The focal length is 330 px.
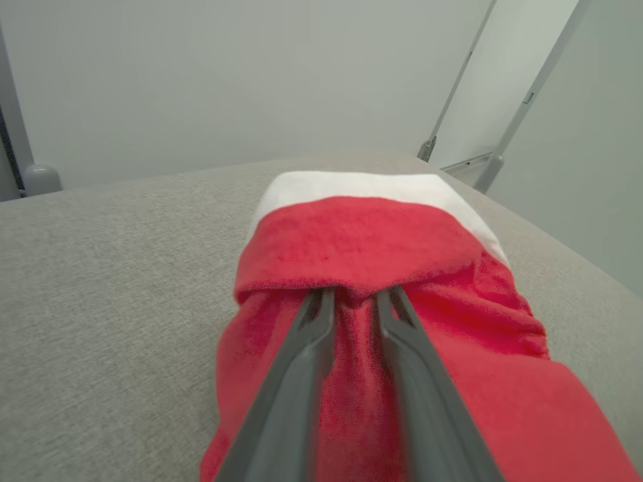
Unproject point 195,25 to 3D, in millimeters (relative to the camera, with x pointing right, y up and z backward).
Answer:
(-179, 310, -498)

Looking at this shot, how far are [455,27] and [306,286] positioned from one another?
3.194ft

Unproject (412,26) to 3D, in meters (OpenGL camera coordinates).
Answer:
(0.206, 0.488, -0.731)

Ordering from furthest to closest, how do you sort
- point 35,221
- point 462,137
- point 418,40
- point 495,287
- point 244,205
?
1. point 462,137
2. point 418,40
3. point 244,205
4. point 35,221
5. point 495,287

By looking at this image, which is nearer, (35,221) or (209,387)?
(209,387)

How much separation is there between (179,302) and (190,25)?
1.529 feet

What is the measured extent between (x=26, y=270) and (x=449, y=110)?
108.4 cm

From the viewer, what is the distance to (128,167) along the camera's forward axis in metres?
0.564

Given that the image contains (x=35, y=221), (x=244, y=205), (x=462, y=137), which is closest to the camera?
(x=35, y=221)

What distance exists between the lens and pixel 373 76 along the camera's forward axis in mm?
755

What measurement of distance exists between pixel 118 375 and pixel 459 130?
3.917 feet

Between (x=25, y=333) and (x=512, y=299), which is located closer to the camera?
(x=512, y=299)

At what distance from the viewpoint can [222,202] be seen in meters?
0.293

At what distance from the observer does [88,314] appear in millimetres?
176

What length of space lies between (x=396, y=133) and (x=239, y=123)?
0.478 m

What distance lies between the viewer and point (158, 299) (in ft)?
0.634

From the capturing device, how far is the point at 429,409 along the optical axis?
0.058 m

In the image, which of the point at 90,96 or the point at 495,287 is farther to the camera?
the point at 90,96

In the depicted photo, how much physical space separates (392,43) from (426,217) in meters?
0.759

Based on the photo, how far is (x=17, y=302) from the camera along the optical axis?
174 mm

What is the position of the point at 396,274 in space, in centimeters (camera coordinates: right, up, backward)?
(2.3, -1.0, -9.9)

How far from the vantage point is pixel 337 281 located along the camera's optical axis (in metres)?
0.095

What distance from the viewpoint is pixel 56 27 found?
0.412 metres
